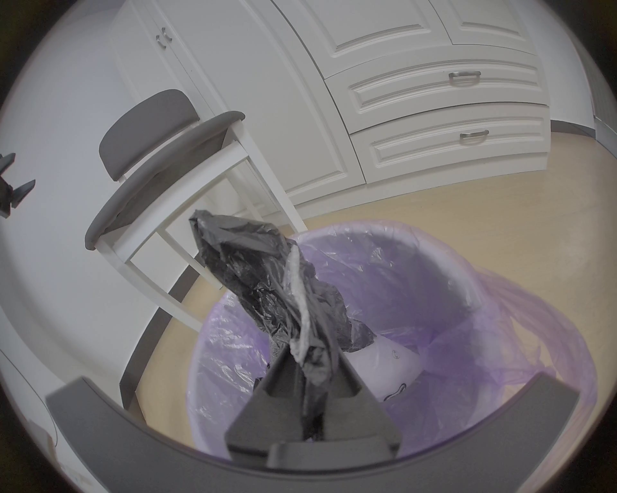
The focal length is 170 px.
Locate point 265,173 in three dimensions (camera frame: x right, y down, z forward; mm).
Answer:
(-88, -150, 319)

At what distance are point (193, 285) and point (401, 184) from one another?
45.86 inches

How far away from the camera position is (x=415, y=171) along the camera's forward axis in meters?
0.471

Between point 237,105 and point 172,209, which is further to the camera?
point 237,105

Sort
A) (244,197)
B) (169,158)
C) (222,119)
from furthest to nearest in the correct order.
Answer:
(244,197)
(222,119)
(169,158)

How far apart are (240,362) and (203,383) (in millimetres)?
42

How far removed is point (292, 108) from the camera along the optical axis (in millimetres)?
430

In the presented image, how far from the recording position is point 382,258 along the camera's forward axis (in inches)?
5.49

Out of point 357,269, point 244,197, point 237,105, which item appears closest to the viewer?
point 357,269

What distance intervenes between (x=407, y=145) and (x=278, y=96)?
433 mm

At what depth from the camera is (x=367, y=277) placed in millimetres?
157

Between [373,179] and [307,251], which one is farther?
[373,179]

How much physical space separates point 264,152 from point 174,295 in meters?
0.883

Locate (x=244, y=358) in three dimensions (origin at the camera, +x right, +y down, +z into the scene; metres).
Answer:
(-0.065, 0.114, 0.144)

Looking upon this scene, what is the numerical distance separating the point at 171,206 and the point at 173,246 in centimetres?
39.2

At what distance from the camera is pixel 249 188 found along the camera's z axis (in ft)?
2.290

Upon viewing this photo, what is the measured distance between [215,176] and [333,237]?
0.248 metres

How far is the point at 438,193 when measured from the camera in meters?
0.466

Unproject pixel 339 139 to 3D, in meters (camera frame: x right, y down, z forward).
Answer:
(0.101, -0.344, 0.474)

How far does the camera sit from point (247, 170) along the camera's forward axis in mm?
634

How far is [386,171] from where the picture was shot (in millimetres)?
506

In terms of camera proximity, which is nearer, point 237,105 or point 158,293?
point 158,293

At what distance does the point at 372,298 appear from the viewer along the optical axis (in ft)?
0.542
